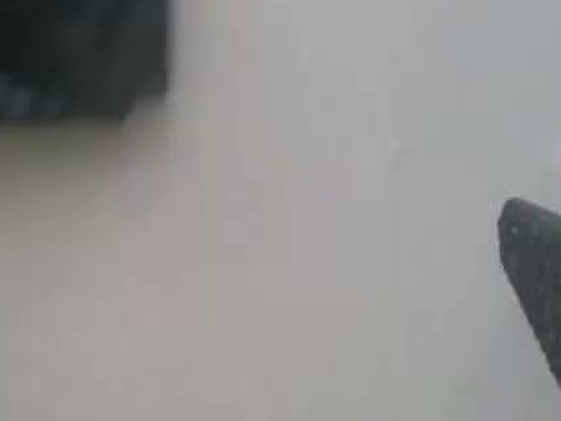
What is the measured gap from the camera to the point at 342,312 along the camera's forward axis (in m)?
0.498

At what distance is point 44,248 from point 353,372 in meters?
0.242

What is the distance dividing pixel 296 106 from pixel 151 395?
203 mm

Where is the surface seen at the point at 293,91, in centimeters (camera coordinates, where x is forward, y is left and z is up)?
(44.2, -0.6, 5.8)

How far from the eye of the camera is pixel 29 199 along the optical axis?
455mm

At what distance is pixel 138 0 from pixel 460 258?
10.32 inches

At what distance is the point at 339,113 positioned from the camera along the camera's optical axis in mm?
449

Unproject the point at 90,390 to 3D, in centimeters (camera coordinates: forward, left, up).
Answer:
(50.0, 15.0, -10.6)

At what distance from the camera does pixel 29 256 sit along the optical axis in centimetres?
46.7

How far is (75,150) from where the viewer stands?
447mm

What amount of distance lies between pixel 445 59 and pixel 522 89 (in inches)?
2.11

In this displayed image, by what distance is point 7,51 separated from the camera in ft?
1.286

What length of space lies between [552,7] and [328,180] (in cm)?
15.9

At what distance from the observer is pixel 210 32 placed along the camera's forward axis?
422 millimetres

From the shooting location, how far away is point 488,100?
0.459 metres

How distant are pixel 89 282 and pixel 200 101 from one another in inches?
5.30

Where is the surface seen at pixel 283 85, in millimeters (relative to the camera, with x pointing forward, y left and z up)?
(439, 0, 61)

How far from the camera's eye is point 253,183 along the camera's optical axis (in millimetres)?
459
